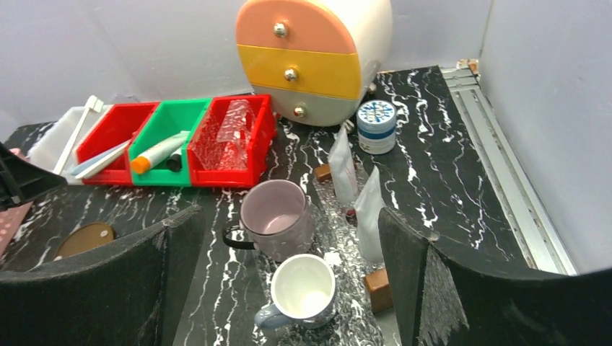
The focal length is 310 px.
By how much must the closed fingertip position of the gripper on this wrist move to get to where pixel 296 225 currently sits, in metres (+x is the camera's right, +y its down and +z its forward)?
(-0.005, 0.042, 0.230)

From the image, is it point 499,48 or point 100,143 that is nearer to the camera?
point 499,48

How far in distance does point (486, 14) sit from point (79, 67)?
0.898m

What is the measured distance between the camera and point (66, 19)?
0.650 meters

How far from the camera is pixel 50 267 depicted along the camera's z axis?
0.075 meters

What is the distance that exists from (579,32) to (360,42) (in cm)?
26.0

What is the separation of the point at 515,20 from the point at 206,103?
0.561m

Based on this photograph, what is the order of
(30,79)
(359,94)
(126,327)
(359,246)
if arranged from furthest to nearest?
(30,79) → (359,94) → (359,246) → (126,327)

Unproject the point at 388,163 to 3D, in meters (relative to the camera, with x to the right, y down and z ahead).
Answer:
(0.139, -0.021, 0.529)

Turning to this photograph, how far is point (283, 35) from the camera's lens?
0.462m

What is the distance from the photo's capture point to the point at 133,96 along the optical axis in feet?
2.588

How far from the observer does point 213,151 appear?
58.0cm

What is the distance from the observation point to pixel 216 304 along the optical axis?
0.428 m

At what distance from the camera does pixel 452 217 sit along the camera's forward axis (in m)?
0.444

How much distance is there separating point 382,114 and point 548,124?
0.231 meters

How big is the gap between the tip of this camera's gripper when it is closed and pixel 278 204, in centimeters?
29.7

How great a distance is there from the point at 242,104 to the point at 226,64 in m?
0.235

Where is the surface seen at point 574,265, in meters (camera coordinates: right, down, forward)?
(0.342, 0.114, 0.394)

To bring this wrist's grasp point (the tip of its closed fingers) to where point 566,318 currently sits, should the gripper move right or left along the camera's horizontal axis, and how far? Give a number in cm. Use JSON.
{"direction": "right", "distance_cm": 4.8}

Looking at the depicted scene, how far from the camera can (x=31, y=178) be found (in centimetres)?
43.0

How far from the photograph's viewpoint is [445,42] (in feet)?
2.142

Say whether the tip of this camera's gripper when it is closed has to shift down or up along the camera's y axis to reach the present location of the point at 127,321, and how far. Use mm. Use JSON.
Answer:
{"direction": "down", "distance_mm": 21}

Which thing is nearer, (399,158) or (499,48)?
(399,158)

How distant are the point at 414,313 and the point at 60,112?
1.027 metres

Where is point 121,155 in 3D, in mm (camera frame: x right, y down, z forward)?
(-372, -42, 625)

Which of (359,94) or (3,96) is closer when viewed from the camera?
(359,94)

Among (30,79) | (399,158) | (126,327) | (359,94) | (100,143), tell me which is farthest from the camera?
(30,79)
